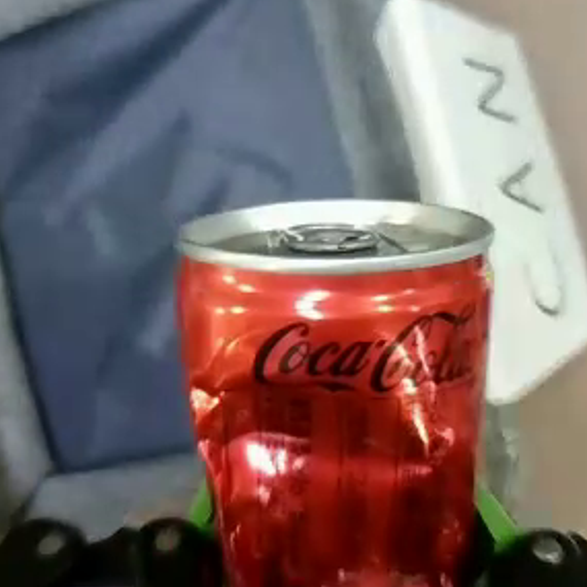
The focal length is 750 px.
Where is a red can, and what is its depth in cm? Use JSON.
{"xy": [336, 316], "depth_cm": 9.9}
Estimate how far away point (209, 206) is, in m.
0.32
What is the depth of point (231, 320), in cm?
10.3
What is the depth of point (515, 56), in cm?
27.5
